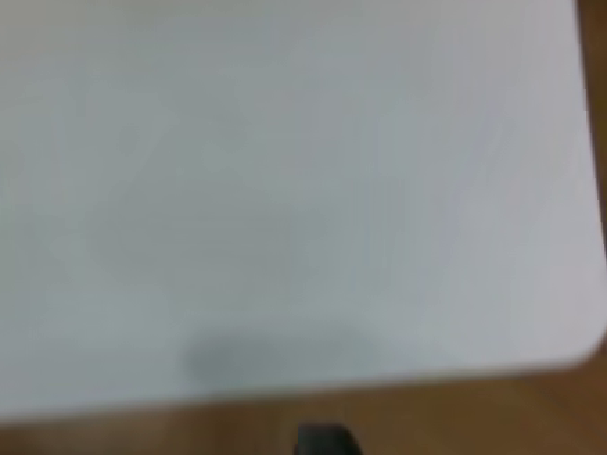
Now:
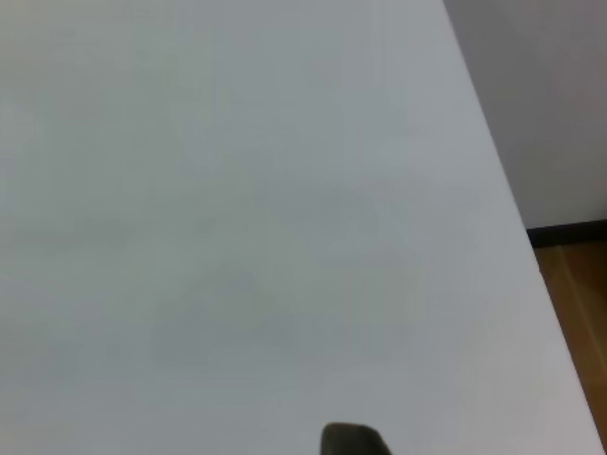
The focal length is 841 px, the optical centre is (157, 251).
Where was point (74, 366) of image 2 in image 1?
[44, 98]
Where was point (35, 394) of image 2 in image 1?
[0, 129]
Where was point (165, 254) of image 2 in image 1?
out of view
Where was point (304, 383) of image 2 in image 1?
[305, 126]
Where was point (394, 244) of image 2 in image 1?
out of view
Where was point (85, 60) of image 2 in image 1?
out of view
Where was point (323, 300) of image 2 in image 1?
[337, 26]
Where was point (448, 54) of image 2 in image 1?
out of view
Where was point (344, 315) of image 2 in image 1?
[359, 46]
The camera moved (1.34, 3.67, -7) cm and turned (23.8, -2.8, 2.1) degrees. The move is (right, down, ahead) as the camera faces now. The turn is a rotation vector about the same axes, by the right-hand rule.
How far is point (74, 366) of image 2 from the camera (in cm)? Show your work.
In image 1: (44, 98)
Lens distortion: small
Corrected for the turn = (44, 98) rotated by (-23.8, 2.8, -2.1) degrees = (86, 456)
Parallax in y = 456 - 366 = 90 px
Pixels from centre = 456 - 251 = 205 px
Depth = (focal length * move down - pixels from centre * move ahead) / parallax = (841 * 3.67 - 205 * (-7)) / 90 = (3086.47 - (-1435)) / 90 = 4521.47 / 90 = 50.2 cm
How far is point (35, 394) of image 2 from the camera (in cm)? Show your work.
In image 1: (0, 129)
Lens distortion: small
Corrected for the turn = (0, 129) rotated by (-23.8, 2.8, -2.1) degrees = (41, 490)
Parallax in y = 490 - 394 = 96 px
Pixels from centre = 490 - 251 = 239 px
Depth = (focal length * move down - pixels from centre * move ahead) / parallax = (841 * 3.67 - 239 * (-7)) / 96 = (3086.47 - (-1673)) / 96 = 4759.47 / 96 = 49.6 cm
